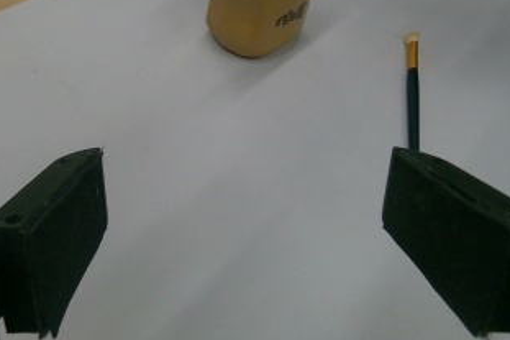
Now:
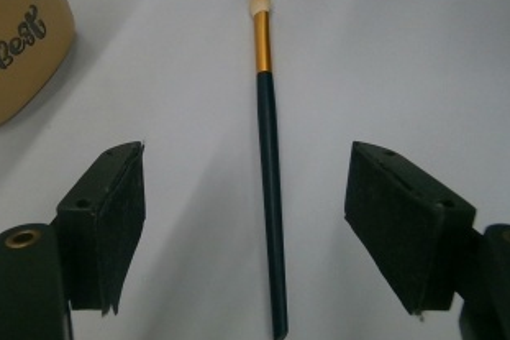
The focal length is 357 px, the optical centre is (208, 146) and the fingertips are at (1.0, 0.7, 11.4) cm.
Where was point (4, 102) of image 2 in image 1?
[270, 44]
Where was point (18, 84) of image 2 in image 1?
[280, 37]
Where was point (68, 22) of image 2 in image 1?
[304, 18]
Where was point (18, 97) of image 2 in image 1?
[275, 45]
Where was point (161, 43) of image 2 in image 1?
[349, 44]
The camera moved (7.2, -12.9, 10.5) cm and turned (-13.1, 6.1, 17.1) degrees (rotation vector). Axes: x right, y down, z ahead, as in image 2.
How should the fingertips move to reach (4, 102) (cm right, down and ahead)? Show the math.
In image 1: (270, 44)
Lens distortion: small
With the camera's turn undone = (270, 44) rotated by (13.1, -6.1, -17.1) degrees = (188, -60)
Parallax in x = 188 − 4 = 184 px
Pixels from centre = 188 − 208 = -20 px
Depth = (focal length × move right − pixels from centre × move ahead) ÷ parallax = (357 × 7.2 − (-20) × 10.5) ÷ 184 = (2570.4 − (-210)) ÷ 184 = 2780.4 ÷ 184 = 15.1 cm
Right of the camera = (x − centre x) × depth ÷ focal length = (4 − 208) × 15.1 ÷ 357 = -8.6 cm
Down from the camera = (y − centre y) × depth ÷ focal length = (102 − 146) × 15.1 ÷ 357 = -1.9 cm
Offset = (right, down, depth) − fingertips = (-8.6, -1.9, 15.1) − (1.0, 0.7, 11.4) = (-9.6, -2.6, 3.7) cm
Between the fingers? no
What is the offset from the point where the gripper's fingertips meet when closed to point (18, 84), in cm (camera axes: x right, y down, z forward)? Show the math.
In image 1: (280, 37)
Lens distortion: small
With the camera's turn undone = (280, 37) rotated by (13.1, -6.1, -17.1) degrees = (196, -71)
Parallax in x = 196 − 18 = 178 px
Pixels from centre = 196 − 208 = -12 px
Depth = (focal length × move right − pixels from centre × move ahead) ÷ parallax = (357 × 7.2 − (-12) × 10.5) ÷ 178 = (2570.4 − (-126)) ÷ 178 = 2696.4 ÷ 178 = 15.1 cm
Right of the camera = (x − centre x) × depth ÷ focal length = (18 − 208) × 15.1 ÷ 357 = -8.0 cm
Down from the camera = (y − centre y) × depth ÷ focal length = (84 − 146) × 15.1 ÷ 357 = -2.6 cm
Offset = (right, down, depth) − fingertips = (-8.0, -2.6, 15.1) − (1.0, 0.7, 11.4) = (-9.0, -3.3, 3.7) cm
Between the fingers? no
